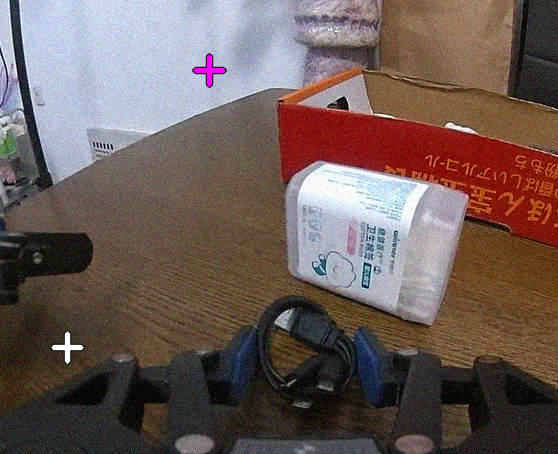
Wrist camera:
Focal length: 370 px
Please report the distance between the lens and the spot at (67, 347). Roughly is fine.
7 in.
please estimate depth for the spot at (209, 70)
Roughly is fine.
31 in.
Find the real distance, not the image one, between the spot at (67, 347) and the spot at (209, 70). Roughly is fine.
30 in.
